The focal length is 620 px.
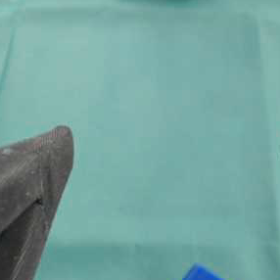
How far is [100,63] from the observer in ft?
1.892

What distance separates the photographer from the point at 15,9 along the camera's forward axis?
0.624 metres

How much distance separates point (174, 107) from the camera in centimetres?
54.4

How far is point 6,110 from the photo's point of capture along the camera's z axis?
544 millimetres

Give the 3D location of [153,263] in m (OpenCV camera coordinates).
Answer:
(0.010, 0.090, 0.454)

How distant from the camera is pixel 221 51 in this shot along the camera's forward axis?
58.5cm

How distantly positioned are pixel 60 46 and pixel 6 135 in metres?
0.112

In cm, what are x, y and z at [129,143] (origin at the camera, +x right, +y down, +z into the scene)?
(-0.9, 0.3, 52.1)

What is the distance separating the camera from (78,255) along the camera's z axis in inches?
18.07

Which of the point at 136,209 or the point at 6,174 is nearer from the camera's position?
the point at 6,174

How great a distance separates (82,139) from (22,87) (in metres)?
0.082

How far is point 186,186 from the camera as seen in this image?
494 mm

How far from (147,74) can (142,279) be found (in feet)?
0.654

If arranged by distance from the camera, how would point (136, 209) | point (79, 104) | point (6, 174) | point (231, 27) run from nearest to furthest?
point (6, 174) < point (136, 209) < point (79, 104) < point (231, 27)

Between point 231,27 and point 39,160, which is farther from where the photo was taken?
point 231,27

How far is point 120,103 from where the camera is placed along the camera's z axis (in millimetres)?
548

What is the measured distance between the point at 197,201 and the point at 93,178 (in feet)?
0.277

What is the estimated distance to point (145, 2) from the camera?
627mm

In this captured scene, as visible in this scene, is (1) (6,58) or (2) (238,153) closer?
(2) (238,153)

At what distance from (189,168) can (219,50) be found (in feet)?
0.460

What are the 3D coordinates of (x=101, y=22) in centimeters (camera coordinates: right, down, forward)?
(-3.8, -11.6, 61.1)

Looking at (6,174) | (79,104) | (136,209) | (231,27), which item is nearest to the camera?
(6,174)

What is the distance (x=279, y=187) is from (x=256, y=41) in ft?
0.548
